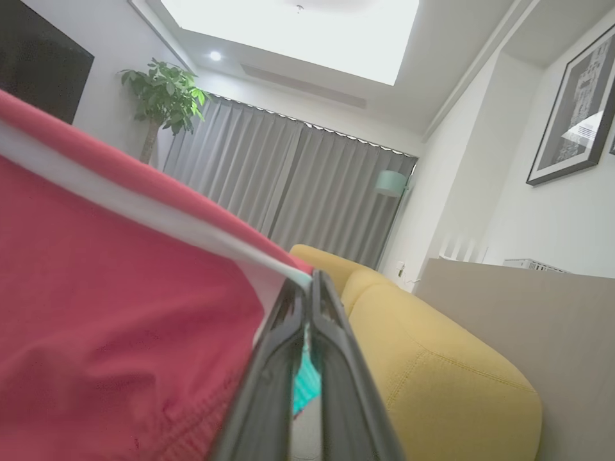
which one closer to camera, the spot at pixel column 30, row 28 or the spot at pixel column 543, row 257?
the spot at pixel column 543, row 257

which one closer to camera, the spot at pixel column 160, row 130 or the spot at pixel column 473, row 38?
the spot at pixel column 473, row 38

which one closer to camera, the spot at pixel column 560, row 148 or the spot at pixel column 200, row 150?
the spot at pixel column 560, row 148

What's the camera's distance to the spot at pixel column 368, row 315 in m?
about 1.11 metres

What's the as-the-crow-flies distance from the spot at pixel column 30, row 28 to the spot at pixel column 473, row 38 in m?
about 3.02 metres

